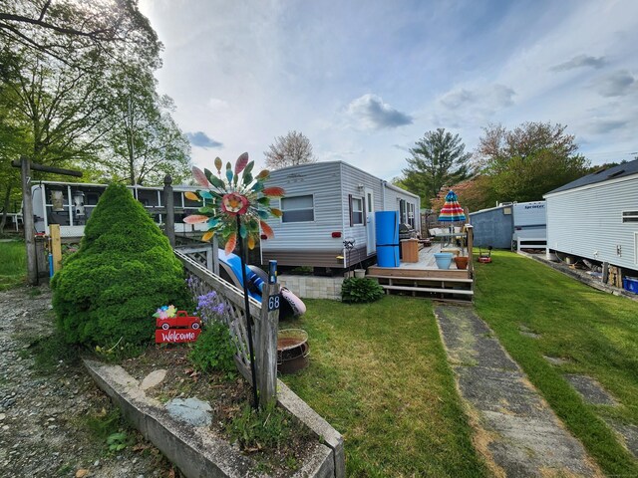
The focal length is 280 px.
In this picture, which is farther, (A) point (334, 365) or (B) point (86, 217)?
(B) point (86, 217)

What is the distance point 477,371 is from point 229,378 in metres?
3.14

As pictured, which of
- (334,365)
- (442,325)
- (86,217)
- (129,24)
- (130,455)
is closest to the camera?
(130,455)

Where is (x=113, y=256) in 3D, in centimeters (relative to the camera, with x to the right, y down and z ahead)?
(-236, 20, 316)

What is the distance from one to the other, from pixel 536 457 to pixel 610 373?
233cm

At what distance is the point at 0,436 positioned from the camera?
2033mm

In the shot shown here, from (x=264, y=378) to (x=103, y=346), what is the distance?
2.06m

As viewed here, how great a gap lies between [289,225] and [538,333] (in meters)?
6.01

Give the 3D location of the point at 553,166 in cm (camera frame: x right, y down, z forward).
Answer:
(1837, -565, 2158)

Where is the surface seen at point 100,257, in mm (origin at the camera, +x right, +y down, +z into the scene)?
(-2477, 209, 3123)

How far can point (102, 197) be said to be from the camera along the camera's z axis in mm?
3510

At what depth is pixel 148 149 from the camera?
1820 cm

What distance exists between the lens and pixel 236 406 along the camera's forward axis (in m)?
2.18

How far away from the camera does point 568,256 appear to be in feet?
42.4

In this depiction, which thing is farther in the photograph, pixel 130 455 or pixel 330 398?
pixel 330 398

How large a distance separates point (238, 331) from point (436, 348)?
3192 mm

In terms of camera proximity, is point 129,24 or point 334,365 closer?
point 334,365

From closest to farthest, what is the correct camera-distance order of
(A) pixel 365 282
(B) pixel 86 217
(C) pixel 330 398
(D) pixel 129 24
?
(C) pixel 330 398 → (A) pixel 365 282 → (D) pixel 129 24 → (B) pixel 86 217

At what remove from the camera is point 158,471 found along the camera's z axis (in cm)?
187

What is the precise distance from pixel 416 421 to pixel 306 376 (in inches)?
53.9

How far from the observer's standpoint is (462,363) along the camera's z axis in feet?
12.6

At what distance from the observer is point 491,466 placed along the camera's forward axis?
2.17m

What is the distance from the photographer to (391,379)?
3.41 metres
